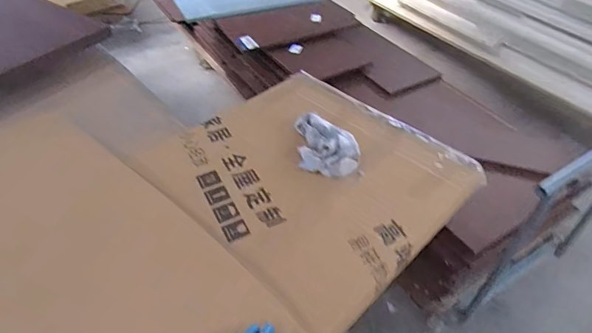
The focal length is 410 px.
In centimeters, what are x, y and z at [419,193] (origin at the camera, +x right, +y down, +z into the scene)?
(24.1, 5.3, 80.8)

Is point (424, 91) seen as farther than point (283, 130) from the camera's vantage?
Yes

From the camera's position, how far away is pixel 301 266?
0.701 meters

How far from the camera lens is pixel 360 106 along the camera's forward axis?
1010mm

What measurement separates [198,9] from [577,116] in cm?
175.1

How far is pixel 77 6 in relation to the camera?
1.334 meters

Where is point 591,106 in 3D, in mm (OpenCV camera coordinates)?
(1292, -263, 1811)

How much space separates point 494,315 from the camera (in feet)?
4.587

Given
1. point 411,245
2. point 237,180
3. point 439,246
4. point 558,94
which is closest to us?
point 411,245

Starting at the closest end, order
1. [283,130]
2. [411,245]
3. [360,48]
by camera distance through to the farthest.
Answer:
[411,245] → [283,130] → [360,48]

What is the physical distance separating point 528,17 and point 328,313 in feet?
6.000

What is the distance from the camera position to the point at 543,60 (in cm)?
188.5

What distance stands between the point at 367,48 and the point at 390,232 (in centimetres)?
107.6

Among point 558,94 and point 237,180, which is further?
point 558,94

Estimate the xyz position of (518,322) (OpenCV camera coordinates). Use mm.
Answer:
(752, 528, 1401)

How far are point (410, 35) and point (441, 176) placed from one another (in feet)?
6.739

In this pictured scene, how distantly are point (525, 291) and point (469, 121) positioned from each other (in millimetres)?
614

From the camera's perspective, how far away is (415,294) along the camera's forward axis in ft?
3.933

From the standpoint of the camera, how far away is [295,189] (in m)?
0.817

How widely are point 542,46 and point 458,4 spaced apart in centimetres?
49.0

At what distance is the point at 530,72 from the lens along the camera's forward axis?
1.959m

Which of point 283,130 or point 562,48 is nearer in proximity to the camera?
point 283,130

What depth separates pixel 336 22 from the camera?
1699 mm
